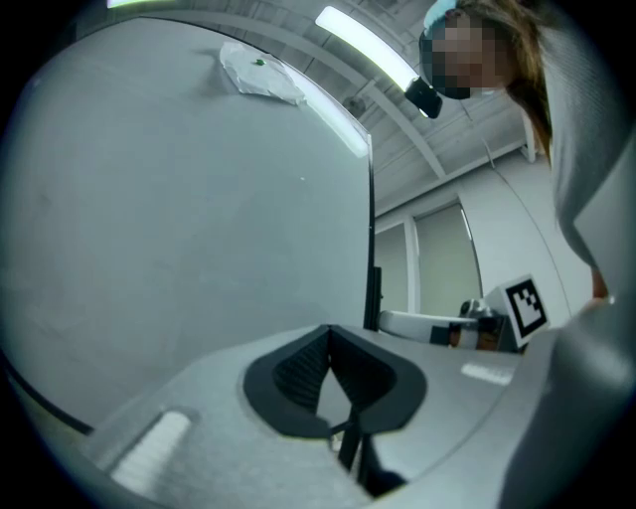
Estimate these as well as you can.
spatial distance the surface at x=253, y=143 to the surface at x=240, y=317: 23 centimetres.
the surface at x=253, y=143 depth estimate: 18 centimetres.
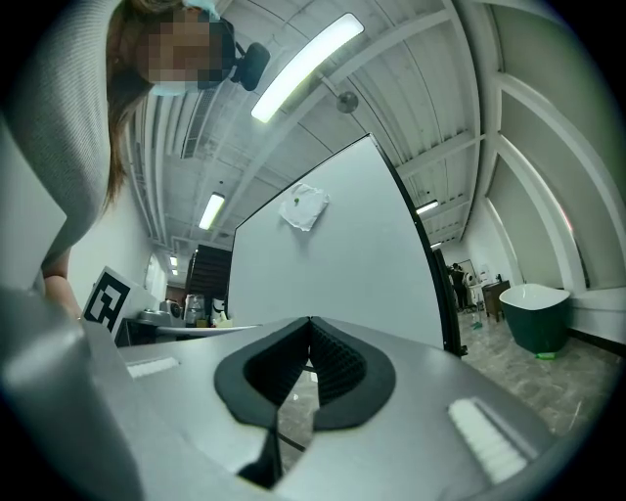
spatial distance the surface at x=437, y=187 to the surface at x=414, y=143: 122 centimetres.
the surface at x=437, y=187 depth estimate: 215 centimetres.
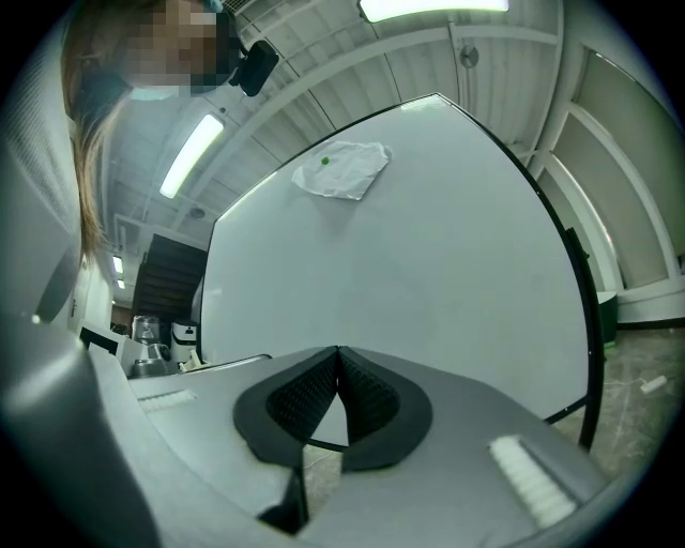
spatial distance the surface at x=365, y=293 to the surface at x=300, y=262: 17 centimetres.
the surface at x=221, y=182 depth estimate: 156 centimetres.
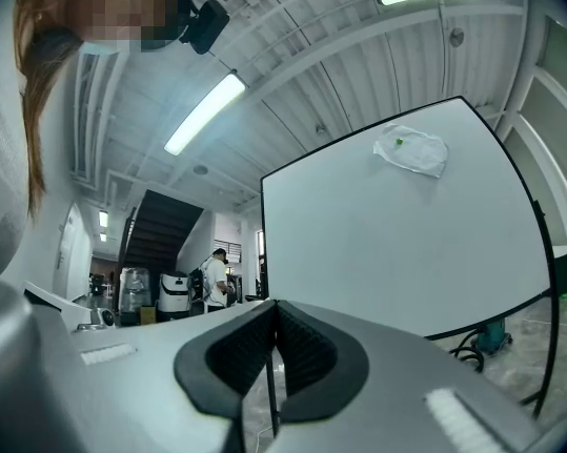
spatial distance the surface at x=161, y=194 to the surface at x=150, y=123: 142 centimetres.
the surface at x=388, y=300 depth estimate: 43 centimetres.
